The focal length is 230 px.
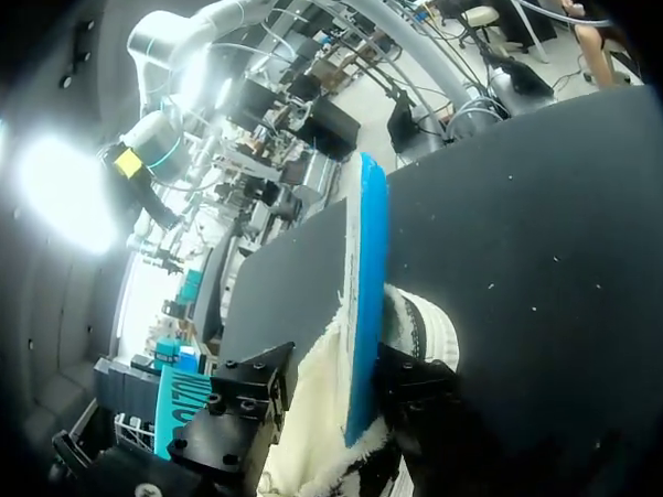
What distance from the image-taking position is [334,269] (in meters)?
0.254

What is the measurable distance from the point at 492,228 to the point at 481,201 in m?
0.025

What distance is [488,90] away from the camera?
0.646 metres

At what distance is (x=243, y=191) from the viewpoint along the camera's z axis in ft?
11.477

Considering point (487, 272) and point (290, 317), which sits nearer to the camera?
point (487, 272)

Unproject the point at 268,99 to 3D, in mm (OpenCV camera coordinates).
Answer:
(-560, -1330, 1711)

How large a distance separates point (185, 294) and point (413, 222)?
9.171ft

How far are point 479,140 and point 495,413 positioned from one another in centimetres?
20.1

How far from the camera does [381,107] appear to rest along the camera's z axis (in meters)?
1.967

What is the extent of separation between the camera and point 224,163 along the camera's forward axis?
5.881 feet

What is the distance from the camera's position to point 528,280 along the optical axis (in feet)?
0.313

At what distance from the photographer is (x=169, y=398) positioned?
266 millimetres

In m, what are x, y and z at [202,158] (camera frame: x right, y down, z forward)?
(-0.961, -0.688, 1.456)

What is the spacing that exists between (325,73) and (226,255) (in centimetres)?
379.7

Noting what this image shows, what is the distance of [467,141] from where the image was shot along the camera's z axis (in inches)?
6.50

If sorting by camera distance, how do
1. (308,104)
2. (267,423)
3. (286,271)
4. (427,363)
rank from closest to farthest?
(267,423) < (427,363) < (286,271) < (308,104)

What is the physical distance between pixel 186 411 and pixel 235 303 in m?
0.324

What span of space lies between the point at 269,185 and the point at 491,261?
2401mm

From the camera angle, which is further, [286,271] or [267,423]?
[286,271]

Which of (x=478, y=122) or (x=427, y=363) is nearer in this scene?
(x=427, y=363)

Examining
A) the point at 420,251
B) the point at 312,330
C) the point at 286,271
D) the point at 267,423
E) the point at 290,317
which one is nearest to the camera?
the point at 267,423

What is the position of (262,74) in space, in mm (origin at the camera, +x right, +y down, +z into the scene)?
(-1537, -3865, 3905)

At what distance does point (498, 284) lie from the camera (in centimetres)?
11.1
